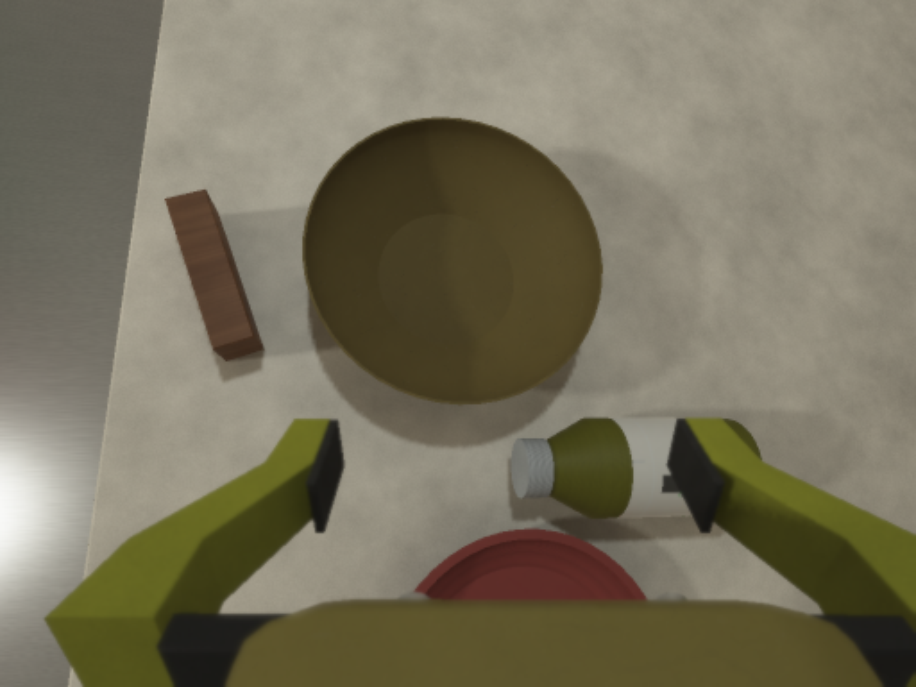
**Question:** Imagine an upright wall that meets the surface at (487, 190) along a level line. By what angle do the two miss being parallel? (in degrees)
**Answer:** 54

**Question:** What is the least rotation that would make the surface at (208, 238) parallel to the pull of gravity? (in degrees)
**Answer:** 89

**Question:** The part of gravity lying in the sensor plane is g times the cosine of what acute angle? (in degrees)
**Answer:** 73

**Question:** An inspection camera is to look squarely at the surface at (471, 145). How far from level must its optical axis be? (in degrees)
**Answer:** 35

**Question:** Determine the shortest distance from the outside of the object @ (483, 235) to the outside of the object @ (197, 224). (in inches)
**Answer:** 1.3

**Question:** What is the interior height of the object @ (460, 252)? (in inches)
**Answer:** 1.5

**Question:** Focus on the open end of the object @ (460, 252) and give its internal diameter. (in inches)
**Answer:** 6.1

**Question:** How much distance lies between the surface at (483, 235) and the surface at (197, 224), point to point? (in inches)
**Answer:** 6.1

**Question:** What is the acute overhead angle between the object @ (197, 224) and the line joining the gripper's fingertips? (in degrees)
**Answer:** 68

